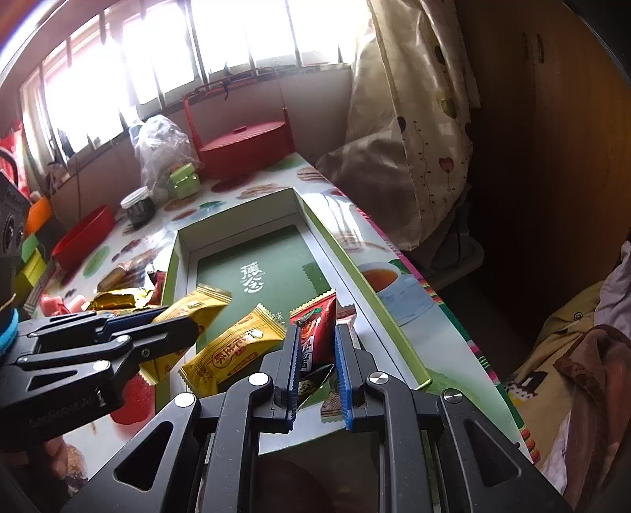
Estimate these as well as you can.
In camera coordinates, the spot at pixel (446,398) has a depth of 6.3 cm.
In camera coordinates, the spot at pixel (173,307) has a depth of 13.1 cm.
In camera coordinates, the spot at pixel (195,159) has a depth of 46.7 cm.
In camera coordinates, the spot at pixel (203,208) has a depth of 37.1 cm.
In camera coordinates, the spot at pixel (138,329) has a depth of 9.7 cm.
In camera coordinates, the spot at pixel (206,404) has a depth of 6.8 cm.
